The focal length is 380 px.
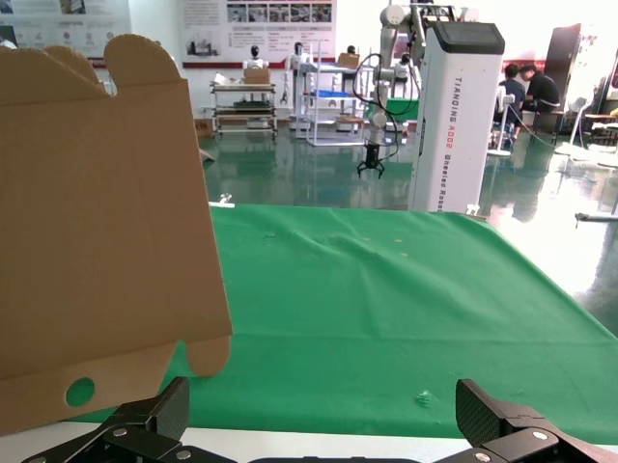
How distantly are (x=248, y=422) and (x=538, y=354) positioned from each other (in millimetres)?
314

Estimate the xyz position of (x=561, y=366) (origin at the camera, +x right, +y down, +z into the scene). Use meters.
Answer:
(0.262, 0.139, 0.391)

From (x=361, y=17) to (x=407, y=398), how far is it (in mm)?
5610

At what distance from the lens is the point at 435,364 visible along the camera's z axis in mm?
389

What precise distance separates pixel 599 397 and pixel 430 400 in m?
0.165

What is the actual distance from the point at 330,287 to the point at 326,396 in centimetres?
18.8

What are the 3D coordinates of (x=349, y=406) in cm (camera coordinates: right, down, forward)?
(3.4, 15.6, 33.7)

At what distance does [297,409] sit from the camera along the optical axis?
1.091 feet

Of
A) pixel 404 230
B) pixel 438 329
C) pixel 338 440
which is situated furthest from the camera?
pixel 404 230

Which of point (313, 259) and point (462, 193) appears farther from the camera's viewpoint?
point (462, 193)

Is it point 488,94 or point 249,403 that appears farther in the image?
point 488,94

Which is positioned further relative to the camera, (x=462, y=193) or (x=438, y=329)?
(x=462, y=193)

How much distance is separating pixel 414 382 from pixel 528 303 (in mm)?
235

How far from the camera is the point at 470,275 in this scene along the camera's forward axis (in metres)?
0.561

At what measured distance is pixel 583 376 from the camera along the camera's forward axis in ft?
1.245

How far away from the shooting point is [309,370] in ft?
1.234

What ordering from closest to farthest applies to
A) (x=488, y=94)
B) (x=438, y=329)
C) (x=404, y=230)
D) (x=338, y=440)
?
(x=338, y=440) → (x=438, y=329) → (x=404, y=230) → (x=488, y=94)

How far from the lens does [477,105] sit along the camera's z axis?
1720 millimetres

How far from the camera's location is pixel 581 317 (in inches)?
18.58

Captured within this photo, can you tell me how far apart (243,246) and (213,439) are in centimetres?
35.4

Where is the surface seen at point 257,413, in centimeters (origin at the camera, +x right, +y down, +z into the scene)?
(-4.7, 15.7, 32.8)

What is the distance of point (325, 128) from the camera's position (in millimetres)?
4868

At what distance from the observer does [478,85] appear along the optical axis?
1.691m
